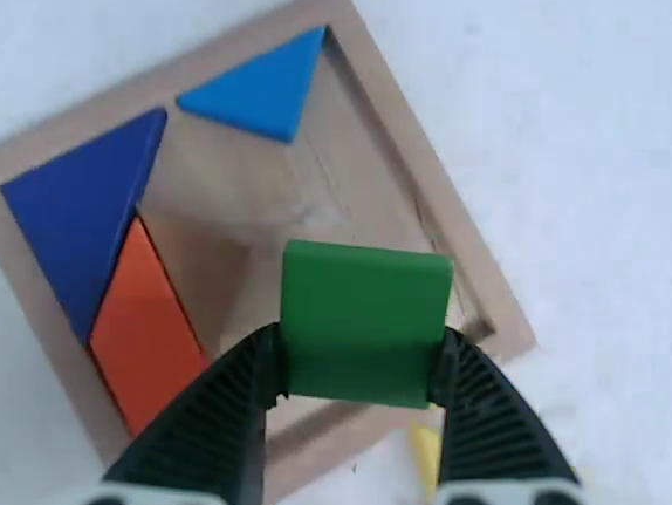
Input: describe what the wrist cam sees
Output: A black two-finger gripper is holding a green square block over a tangram-style puzzle tray with blue and red-orange pieces in it, on a white surface.
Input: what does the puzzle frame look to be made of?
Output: It looks like light-colored wood.
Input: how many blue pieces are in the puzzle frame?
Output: There are two blue pieces in the frame.
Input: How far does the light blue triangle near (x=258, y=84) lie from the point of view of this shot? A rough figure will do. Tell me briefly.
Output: Roughly 15 cm from the viewpoint.
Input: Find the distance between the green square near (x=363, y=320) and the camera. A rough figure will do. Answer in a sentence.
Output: It's roughly 12 cm from the lens.
